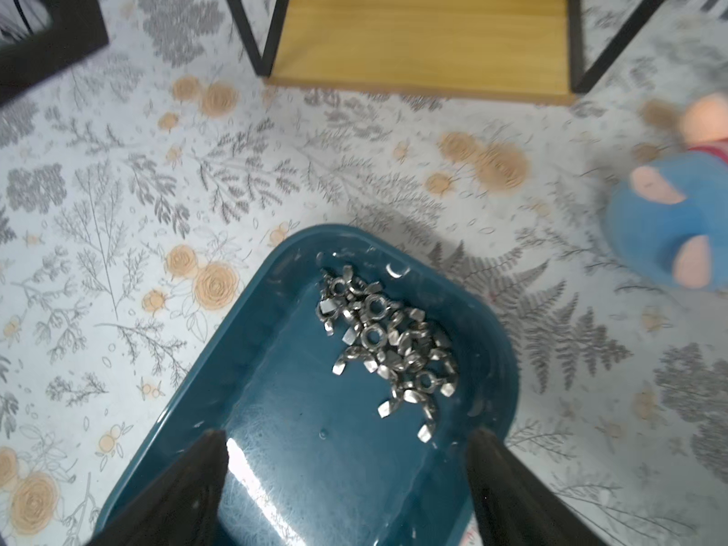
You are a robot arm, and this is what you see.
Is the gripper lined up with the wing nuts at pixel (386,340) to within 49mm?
No
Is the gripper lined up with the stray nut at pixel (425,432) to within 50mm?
No
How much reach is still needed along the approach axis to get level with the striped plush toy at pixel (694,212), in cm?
Approx. 11.4cm
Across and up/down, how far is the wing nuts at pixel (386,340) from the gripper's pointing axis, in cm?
Right by 2.9cm, down by 5.8cm
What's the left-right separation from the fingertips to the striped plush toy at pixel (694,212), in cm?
Right by 20.3cm
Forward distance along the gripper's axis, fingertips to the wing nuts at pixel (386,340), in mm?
Approx. 125mm
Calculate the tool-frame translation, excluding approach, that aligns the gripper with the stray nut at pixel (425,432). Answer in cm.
Right by 5.4cm, down by 10.0cm
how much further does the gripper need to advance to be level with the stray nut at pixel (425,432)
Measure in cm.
Approx. 8.3cm
